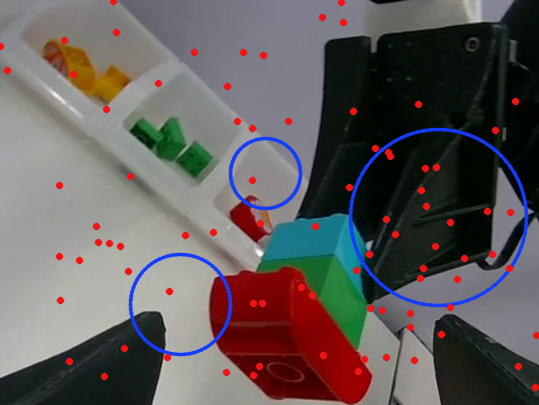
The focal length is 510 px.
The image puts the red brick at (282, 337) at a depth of 14.5 centimetres.
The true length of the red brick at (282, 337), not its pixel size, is 5.1 centimetres.
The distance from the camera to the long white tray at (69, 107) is 49.9 centimetres.
